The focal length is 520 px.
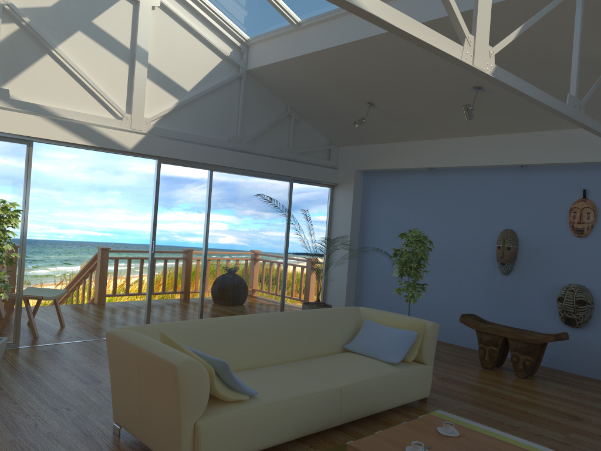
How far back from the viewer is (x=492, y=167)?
619 cm

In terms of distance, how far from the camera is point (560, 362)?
18.3 ft

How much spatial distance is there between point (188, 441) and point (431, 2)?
13.3 ft

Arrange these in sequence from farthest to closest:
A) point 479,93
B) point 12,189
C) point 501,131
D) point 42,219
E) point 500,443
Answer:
point 42,219
point 501,131
point 479,93
point 12,189
point 500,443

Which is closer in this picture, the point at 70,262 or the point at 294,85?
the point at 294,85

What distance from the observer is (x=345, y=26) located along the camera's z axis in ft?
17.6

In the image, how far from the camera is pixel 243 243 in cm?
671

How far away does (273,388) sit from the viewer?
3.16 metres

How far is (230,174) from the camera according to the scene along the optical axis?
21.4 feet

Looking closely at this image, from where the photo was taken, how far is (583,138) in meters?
5.33

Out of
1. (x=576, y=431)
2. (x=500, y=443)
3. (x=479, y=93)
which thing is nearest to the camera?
(x=500, y=443)

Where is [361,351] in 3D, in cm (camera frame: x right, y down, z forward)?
(49, 100, 413)

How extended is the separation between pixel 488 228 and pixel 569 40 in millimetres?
2497

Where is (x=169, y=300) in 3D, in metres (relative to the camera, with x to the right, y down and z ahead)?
(-1.51, 0.87, 6.02)

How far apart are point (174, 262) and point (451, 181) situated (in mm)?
3582

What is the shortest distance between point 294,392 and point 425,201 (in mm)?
4309

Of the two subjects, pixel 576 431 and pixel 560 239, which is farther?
pixel 560 239

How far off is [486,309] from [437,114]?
2379 mm

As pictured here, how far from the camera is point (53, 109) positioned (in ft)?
16.5

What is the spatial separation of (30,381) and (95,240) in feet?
26.8

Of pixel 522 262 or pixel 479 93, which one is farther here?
pixel 522 262

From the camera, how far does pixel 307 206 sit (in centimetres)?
753

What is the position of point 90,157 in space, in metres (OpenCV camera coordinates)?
(-4.70, -1.51, 11.62)
